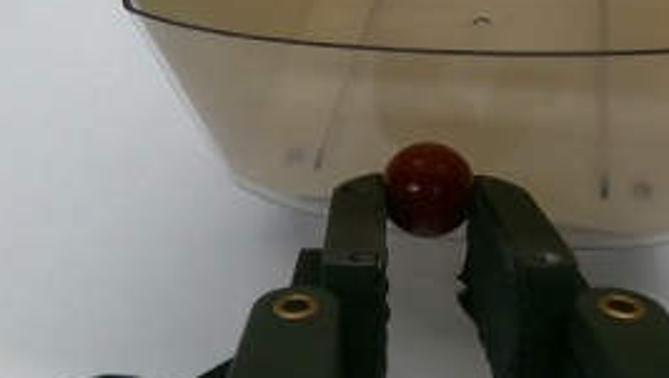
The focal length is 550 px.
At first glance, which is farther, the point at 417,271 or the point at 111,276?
the point at 111,276

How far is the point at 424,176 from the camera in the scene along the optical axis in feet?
0.321

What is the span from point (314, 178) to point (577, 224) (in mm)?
75

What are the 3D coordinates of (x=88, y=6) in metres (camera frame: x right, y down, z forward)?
(-0.116, -0.087, 0.268)

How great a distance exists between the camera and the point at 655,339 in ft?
0.202

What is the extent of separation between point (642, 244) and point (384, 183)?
83mm

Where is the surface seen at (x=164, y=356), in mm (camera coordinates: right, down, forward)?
(-47, 47, 155)

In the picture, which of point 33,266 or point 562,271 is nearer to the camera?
point 562,271

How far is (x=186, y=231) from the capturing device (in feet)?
0.585

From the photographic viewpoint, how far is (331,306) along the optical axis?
0.233ft

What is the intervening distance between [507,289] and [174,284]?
118 millimetres

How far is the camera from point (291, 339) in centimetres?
6.5

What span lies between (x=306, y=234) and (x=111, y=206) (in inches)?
2.82

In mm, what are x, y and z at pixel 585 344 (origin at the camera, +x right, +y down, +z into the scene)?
(31, 19, 65)

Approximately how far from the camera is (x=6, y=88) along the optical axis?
0.798 ft

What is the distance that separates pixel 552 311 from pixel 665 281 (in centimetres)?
8.6

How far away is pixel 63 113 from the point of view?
0.225 m

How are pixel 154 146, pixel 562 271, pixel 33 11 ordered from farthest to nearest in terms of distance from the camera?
pixel 33 11, pixel 154 146, pixel 562 271

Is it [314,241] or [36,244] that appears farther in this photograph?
[36,244]

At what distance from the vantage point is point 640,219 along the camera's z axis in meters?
0.138

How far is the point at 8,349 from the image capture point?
0.551 feet

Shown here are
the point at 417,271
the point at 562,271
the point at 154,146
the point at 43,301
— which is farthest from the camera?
the point at 154,146

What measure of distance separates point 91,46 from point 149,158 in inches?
3.22
